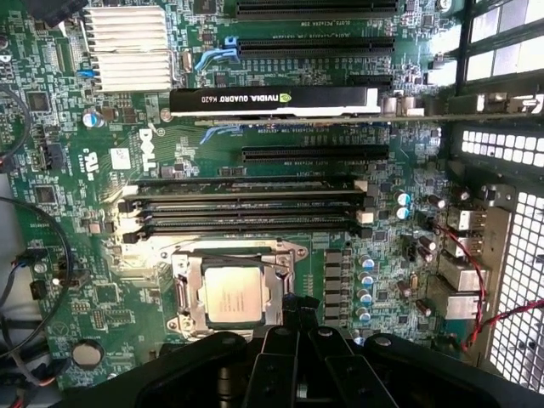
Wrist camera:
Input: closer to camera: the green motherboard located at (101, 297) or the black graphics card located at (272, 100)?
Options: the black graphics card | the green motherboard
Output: the black graphics card
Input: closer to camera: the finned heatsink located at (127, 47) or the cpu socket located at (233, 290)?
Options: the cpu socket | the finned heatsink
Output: the finned heatsink
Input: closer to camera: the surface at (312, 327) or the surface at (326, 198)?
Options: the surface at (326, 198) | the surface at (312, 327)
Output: the surface at (312, 327)
